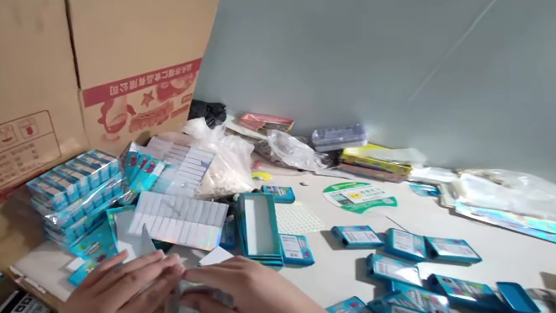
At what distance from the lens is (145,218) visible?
0.640 meters

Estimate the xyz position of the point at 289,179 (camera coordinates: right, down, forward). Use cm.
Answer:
(3.7, 11.9, 112.3)

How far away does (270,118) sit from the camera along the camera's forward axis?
1.307m

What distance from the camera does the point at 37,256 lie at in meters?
0.478

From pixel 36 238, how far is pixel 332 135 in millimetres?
1144

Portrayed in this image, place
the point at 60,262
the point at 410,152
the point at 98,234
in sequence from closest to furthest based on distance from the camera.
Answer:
1. the point at 60,262
2. the point at 98,234
3. the point at 410,152

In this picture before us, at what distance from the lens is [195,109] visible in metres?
1.177

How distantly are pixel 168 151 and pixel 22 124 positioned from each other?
0.481 m

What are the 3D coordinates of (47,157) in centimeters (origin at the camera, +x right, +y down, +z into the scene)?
(-47.0, -0.8, 42.9)

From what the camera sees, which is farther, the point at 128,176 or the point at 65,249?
the point at 128,176

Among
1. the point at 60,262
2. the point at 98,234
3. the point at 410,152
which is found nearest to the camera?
the point at 60,262

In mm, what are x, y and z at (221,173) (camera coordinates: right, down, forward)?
(-172, 69, 850)

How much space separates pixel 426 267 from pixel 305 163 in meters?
0.514

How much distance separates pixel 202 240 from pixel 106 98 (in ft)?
1.752

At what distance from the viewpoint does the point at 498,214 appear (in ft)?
3.790

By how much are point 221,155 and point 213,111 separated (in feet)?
1.523

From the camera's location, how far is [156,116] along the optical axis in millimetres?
805

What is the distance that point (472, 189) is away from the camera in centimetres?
124.2

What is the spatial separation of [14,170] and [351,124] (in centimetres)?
119.6

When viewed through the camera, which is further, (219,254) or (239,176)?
(239,176)

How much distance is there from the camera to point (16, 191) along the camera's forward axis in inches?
15.10

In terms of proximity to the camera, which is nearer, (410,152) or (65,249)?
(65,249)

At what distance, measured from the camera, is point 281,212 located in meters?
0.910
